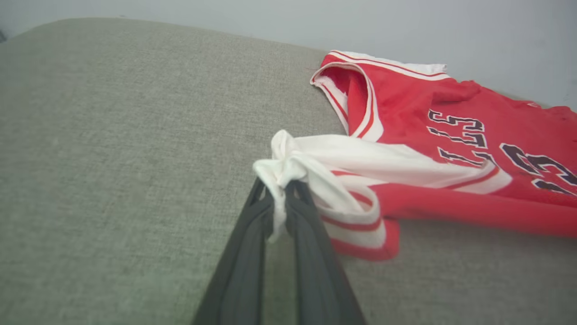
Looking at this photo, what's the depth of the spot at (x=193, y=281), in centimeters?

The spot at (x=193, y=281) sits about 11 centimeters away.

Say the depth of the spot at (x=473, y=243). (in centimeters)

Close to 15 centimeters.

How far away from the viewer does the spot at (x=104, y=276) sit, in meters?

Depth: 0.10 meters.

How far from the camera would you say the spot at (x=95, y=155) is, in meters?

0.15 meters or so.

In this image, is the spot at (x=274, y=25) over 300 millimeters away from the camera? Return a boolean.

true

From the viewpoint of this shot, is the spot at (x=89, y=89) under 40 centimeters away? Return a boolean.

true

